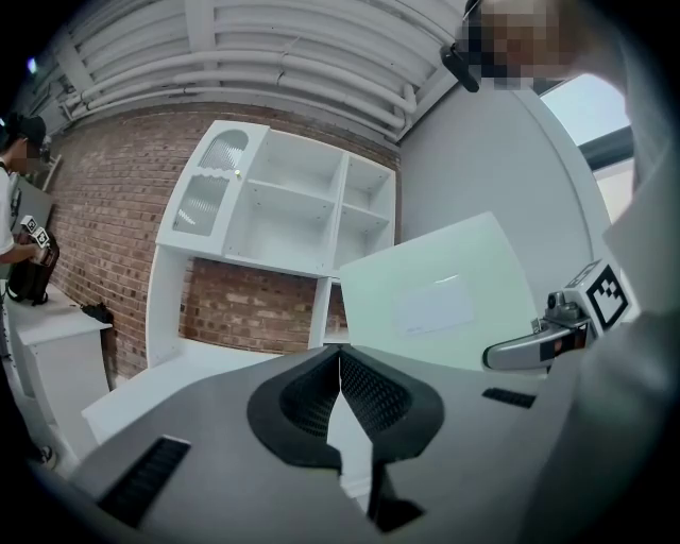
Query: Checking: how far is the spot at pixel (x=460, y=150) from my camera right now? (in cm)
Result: 73.2
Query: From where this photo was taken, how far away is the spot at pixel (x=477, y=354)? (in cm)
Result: 13.2
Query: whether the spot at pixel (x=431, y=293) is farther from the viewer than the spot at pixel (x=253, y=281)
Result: nope
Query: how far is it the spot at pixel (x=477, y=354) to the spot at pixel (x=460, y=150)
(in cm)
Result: 121.5
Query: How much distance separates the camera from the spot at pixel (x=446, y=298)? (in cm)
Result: 16.6
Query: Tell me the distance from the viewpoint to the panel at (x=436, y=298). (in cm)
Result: 17.2
